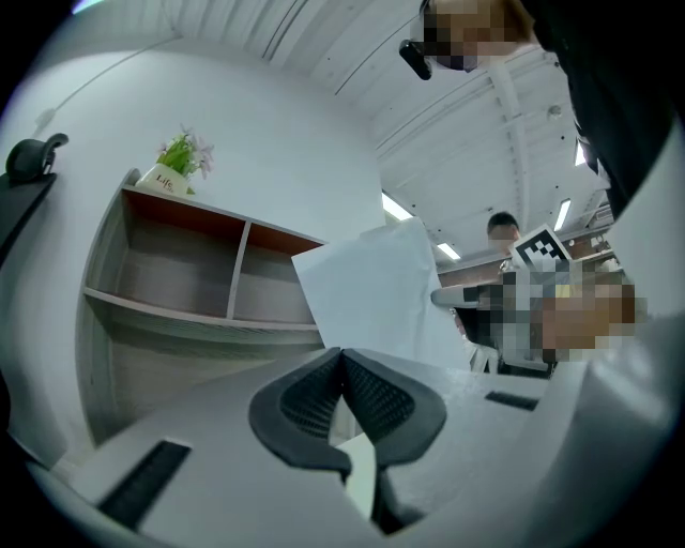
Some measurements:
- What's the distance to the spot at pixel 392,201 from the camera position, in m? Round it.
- The camera is 1.90 metres from the spot at pixel 392,201.
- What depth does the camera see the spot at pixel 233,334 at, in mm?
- It's 338 millimetres away.
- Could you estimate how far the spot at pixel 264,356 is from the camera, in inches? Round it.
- Roughly 15 inches from the viewpoint.
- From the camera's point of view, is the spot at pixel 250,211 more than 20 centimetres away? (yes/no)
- Yes.
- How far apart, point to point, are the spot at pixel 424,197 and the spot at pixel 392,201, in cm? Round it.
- My estimate is 89 centimetres.
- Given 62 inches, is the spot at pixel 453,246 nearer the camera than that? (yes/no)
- No.
